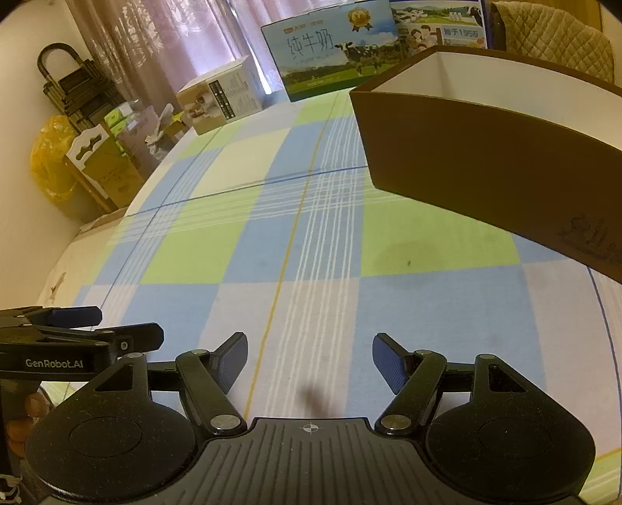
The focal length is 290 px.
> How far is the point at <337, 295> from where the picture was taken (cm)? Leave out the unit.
24.8
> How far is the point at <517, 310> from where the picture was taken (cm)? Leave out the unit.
18.3
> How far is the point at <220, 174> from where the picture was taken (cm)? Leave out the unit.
46.9
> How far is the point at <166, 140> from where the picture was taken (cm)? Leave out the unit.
111.3
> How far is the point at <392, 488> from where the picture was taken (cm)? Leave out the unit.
3.8
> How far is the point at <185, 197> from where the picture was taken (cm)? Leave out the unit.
46.1
